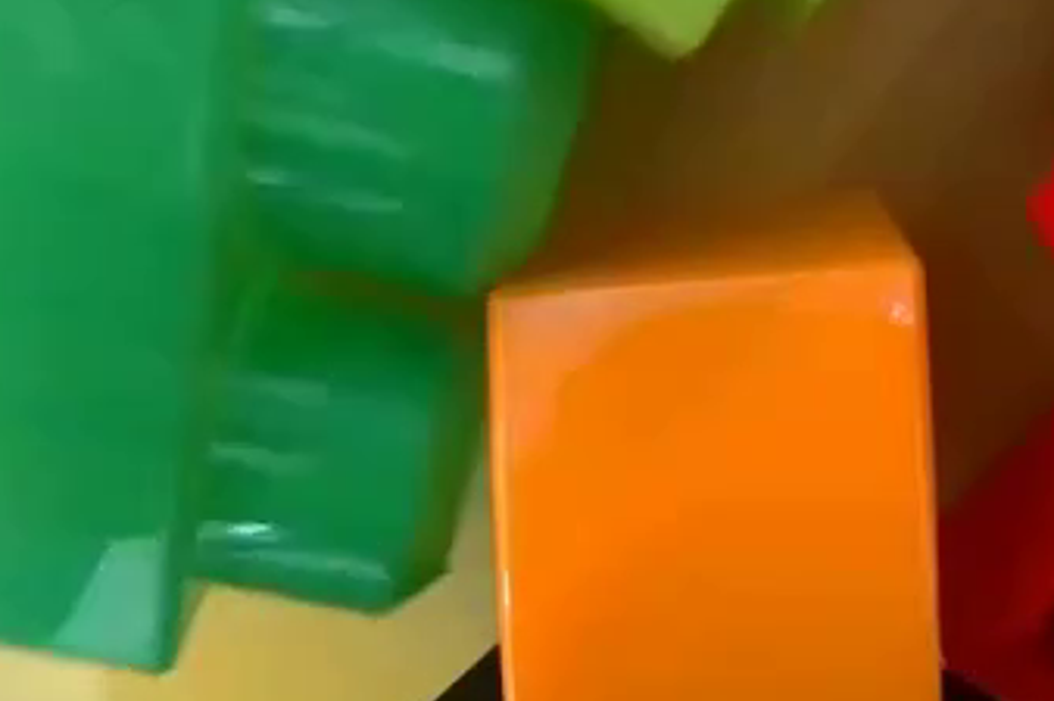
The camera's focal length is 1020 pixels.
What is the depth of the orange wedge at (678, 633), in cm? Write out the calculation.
True size ~ 3.1 cm
Opposite edges: (499, 641), (938, 623)
Size in pixels = sqrt((938 - 499)**2 + (641 - 623)**2) = 439 px
Depth = focal length * true size / size in pixels = 1020 * 3.1 / 439 = 7.2 cm
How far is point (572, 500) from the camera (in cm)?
7.1
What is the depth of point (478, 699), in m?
0.087
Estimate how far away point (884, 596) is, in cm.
7.0
